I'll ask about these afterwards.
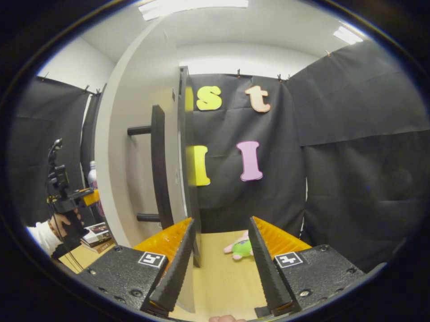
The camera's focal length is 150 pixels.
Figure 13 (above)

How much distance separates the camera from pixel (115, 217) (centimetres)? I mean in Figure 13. 8.5
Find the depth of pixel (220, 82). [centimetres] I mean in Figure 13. 103.6
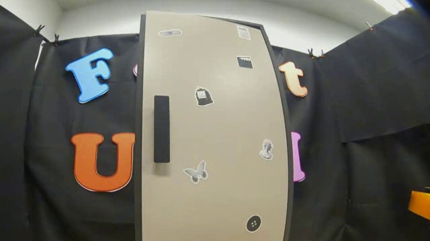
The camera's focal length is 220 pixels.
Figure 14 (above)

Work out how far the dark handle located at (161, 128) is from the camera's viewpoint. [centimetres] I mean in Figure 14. 41.2
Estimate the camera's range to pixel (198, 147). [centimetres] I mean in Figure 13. 103.3
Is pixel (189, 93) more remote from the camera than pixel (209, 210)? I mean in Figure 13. No
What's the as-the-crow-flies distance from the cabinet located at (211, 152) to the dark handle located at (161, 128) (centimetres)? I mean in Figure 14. 11.8
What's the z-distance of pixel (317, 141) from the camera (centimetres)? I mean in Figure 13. 79.4
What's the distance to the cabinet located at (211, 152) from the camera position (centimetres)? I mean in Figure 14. 44.1
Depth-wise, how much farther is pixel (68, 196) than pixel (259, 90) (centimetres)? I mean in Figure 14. 13.1
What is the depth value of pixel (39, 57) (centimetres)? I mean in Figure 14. 88.1
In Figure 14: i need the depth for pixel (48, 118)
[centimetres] 76.3
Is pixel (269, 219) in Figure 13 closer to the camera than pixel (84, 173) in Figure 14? No
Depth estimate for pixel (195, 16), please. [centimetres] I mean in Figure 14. 57.7
